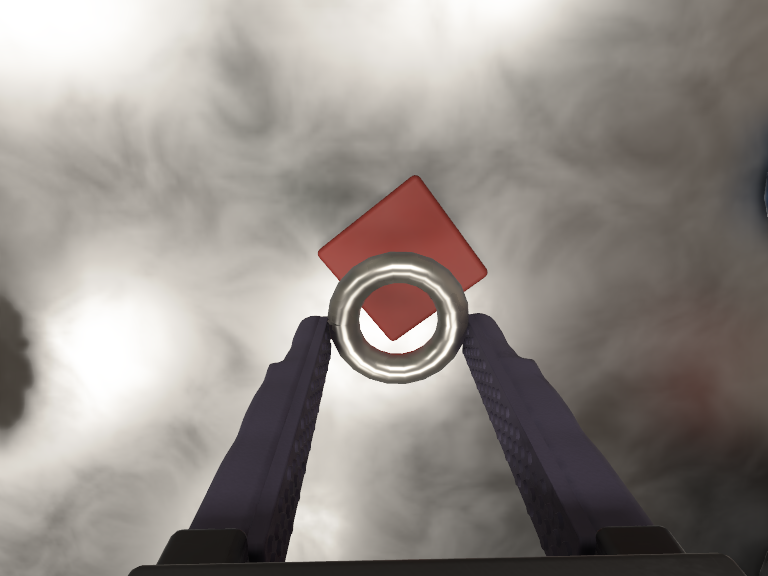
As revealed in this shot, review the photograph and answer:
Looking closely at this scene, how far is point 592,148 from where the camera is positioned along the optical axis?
0.219 meters

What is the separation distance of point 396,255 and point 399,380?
0.049 metres

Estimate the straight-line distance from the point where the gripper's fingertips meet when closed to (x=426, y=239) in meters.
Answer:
0.076

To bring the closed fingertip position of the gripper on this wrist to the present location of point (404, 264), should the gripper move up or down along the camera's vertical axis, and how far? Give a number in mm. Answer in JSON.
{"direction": "up", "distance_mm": 27}

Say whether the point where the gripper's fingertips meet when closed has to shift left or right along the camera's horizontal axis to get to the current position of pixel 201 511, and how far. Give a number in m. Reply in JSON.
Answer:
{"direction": "left", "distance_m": 0.038}

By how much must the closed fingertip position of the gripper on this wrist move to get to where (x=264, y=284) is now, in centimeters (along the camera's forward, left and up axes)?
(7.3, 7.4, 2.0)

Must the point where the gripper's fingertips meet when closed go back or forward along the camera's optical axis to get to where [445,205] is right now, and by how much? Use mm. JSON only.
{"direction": "forward", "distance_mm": 60}

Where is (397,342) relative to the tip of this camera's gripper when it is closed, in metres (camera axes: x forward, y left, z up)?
(0.086, -0.003, -0.015)

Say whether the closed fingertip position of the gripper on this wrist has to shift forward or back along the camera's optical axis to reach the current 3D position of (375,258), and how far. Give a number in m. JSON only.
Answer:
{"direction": "back", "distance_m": 0.018}

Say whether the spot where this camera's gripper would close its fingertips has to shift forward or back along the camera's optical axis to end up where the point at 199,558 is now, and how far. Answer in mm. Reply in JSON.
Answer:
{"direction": "back", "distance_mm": 103}

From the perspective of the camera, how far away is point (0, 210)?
0.226 metres

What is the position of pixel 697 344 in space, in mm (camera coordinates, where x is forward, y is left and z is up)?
(256, -192, -35)

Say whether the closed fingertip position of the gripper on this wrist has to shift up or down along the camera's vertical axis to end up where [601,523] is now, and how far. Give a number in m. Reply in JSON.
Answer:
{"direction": "down", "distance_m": 0.022}

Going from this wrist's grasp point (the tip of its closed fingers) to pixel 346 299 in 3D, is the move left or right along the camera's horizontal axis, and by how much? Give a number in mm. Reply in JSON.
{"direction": "left", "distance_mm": 19}

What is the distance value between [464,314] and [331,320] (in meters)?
0.049

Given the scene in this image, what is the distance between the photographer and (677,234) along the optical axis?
23.4 centimetres

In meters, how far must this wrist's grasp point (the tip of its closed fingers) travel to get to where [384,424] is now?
0.126

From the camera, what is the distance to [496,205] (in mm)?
228

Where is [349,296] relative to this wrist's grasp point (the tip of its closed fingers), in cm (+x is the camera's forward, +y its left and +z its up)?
(-1.8, 1.7, 1.5)

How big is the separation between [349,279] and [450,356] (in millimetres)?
48
